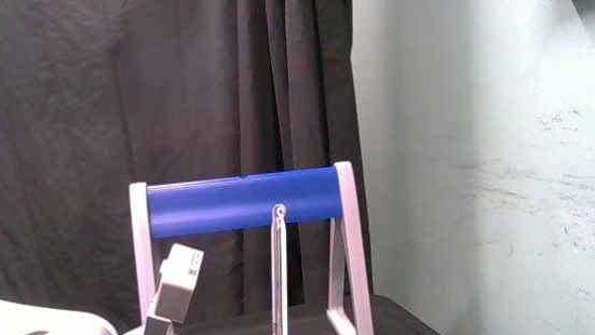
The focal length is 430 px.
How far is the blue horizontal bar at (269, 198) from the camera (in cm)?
57.7
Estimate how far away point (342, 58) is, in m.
0.901
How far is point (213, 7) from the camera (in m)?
1.124
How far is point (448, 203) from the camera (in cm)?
101.4
